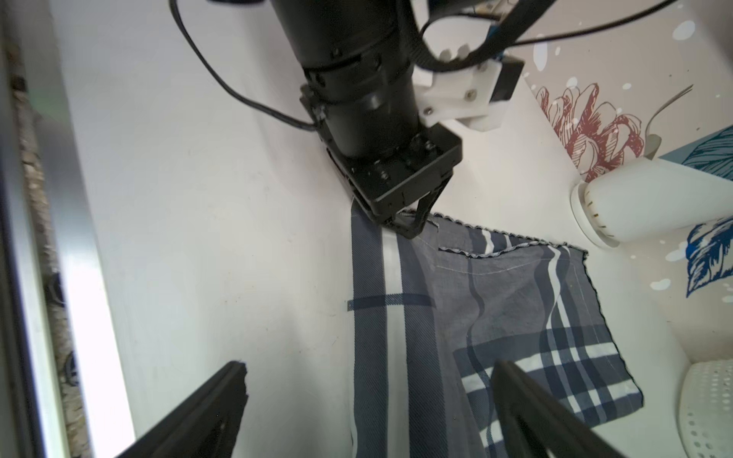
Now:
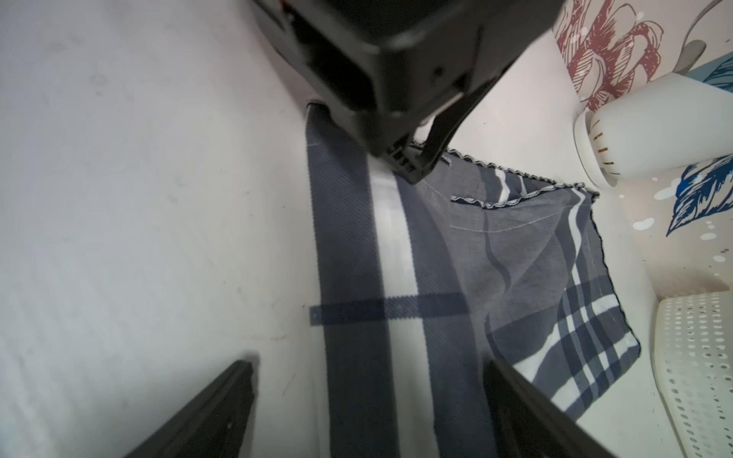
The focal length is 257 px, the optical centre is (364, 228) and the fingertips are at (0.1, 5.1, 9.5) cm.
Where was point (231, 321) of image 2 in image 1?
[310, 302]
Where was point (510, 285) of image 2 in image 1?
[485, 311]
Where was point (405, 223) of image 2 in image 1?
[398, 257]
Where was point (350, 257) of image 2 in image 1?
[369, 274]
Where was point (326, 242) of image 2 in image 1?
[357, 266]
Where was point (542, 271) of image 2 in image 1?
[520, 308]
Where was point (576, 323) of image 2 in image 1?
[563, 359]
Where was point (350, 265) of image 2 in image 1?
[369, 278]
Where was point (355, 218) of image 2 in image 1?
[373, 253]
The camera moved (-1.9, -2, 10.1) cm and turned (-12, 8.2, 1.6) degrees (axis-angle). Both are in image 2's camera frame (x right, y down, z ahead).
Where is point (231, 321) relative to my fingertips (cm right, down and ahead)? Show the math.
Match in image 1: (310, 302)
Lens distortion: small
With the camera's turn undone = (310, 302) rotated by (12, -8.2, -1.6) degrees = (274, 250)
Disparity in y = 250 - 321 = -71 px
Pixels from centre = 250 - 228 = 22 px
Depth = (focal length * move down - pixels from centre * move ahead) / disparity = (257 * (-2) - 22 * 10.1) / (-71) = (-514 - 222.2) / (-71) = -736.2 / (-71) = 10.4 cm
Right of the camera ≈ -5.4 cm
Down from the camera ≈ 3.5 cm
From the fingertips = (right, down, depth) - fingertips = (-5.4, 3.5, 10.4) - (0.1, 5.1, 9.5) = (-5.5, -1.6, 0.9) cm
Would closing now pinch that exact spot? no
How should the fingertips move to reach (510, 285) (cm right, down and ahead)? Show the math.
Match in image 1: (485, 311)
Lens distortion: small
With the camera's turn undone = (485, 311) rotated by (12, -8.2, -1.6) degrees = (440, 249)
Disparity in x = 440 - 510 = -70 px
Pixels from centre = 440 - 364 = 76 px
Depth = (focal length * move right - pixels from centre * move ahead) / disparity = (257 * (-1.9) - 76 * 10.1) / (-70) = (-488.3 - 767.6) / (-70) = -1255.9 / (-70) = 17.9 cm
Right of the camera ≈ 10.2 cm
Down from the camera ≈ 3.8 cm
From the fingertips = (right, down, depth) - fingertips = (10.2, 3.8, 17.9) - (0.1, 5.1, 9.5) = (10.1, -1.3, 8.4) cm
Would closing now pinch that exact spot? no
